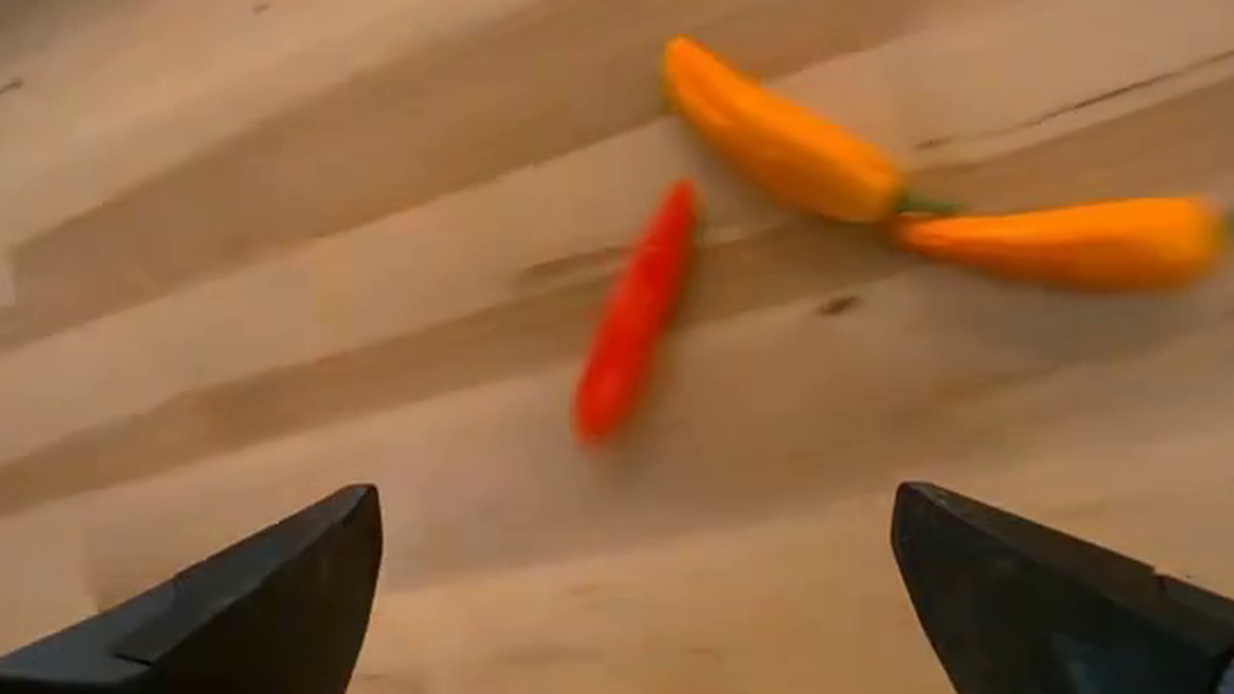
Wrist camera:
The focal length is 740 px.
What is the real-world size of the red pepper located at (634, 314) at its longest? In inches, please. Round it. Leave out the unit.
2
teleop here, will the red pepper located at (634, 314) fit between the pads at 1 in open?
Yes.
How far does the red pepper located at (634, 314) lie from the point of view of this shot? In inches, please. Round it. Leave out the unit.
6
